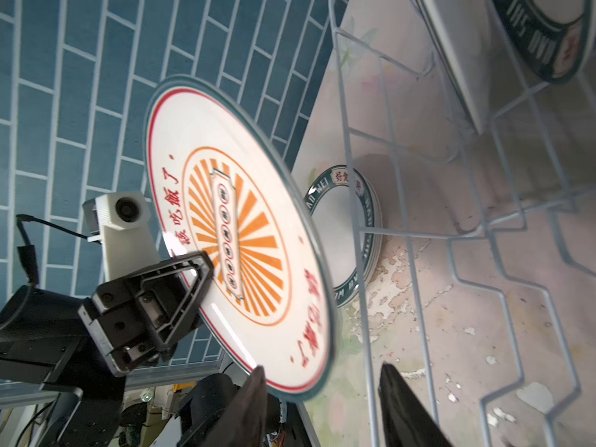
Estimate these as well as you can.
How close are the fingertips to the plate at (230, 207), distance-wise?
It's 90 millimetres.
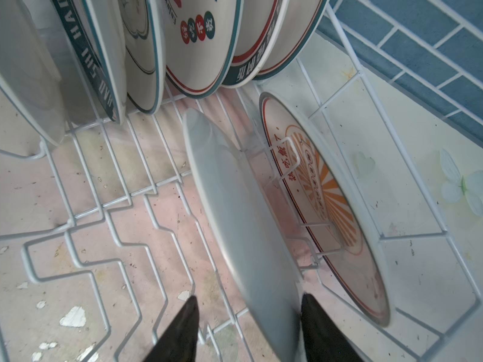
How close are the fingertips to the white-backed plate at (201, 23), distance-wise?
It's 203 millimetres.
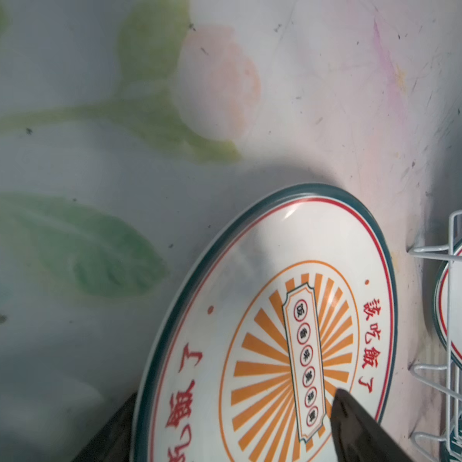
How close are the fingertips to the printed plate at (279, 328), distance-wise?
It's 42 millimetres.
